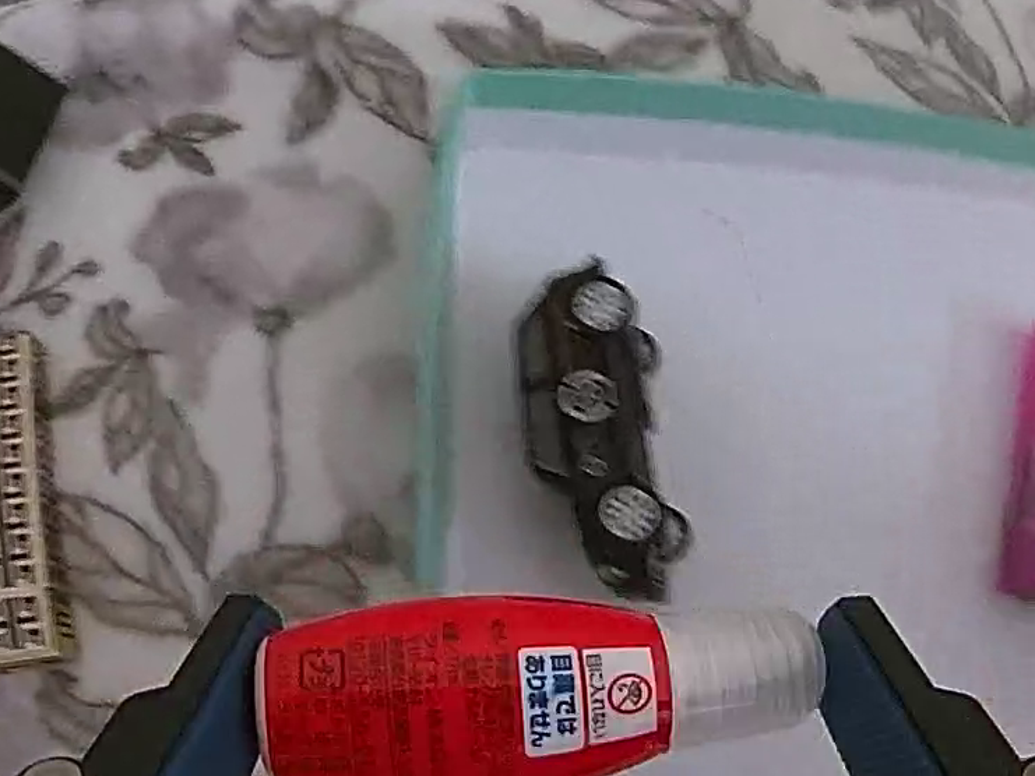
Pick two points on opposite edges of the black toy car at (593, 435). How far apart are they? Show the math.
Real span ≈ 2.6 cm
Edges: (526, 447), (651, 425)
Span in pixels = √((651 − 526)² + (447 − 425)²) = 127 px
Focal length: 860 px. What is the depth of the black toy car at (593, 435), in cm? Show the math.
Distance from the camera = focal length × real span / span in pixels = 860 × 2.6 / 127 = 17.6 cm
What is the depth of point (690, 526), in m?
0.20
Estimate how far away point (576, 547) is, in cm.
19.3
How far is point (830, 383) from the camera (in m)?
0.21
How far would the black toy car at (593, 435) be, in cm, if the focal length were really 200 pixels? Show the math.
Distance from the camera = focal length × real span / span in pixels = 200 × 2.6 / 127 = 4.1 cm
